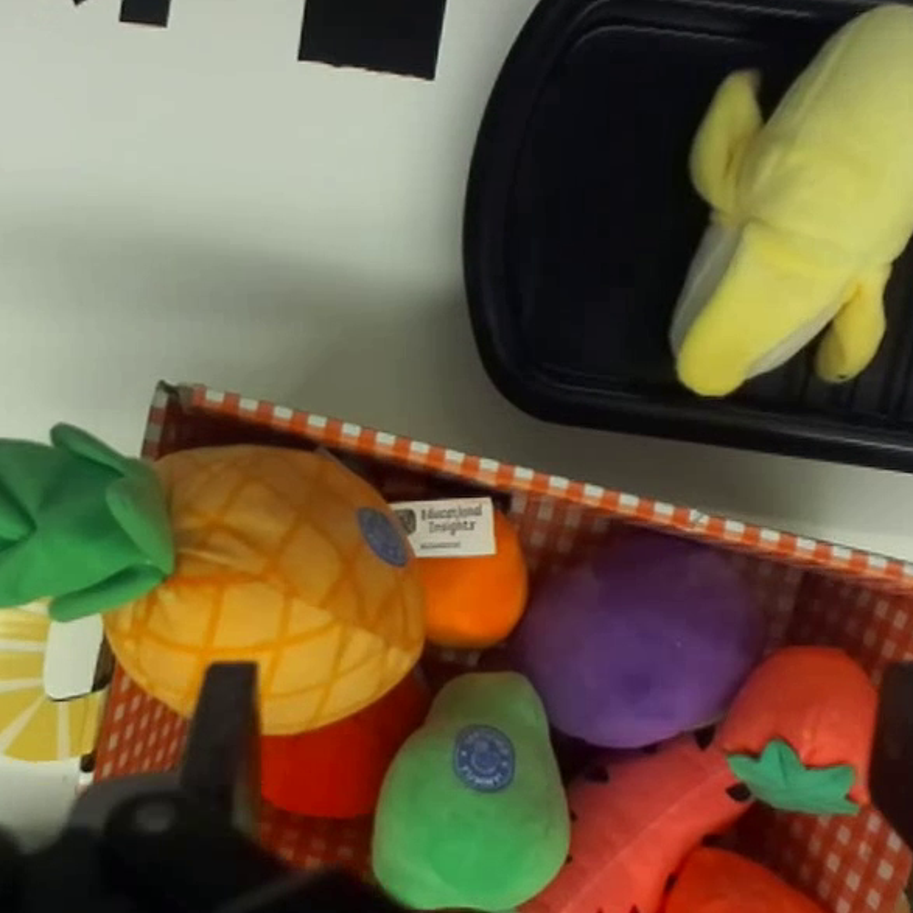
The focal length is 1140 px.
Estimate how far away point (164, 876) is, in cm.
10.6
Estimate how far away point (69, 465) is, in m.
0.30
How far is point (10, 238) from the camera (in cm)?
43.9
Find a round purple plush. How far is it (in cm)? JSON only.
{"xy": [640, 635], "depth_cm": 37.8}
